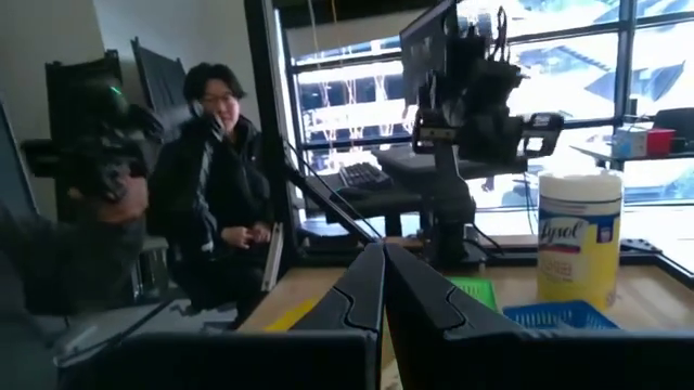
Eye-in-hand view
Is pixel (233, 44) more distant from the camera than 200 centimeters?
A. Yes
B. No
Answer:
A. Yes
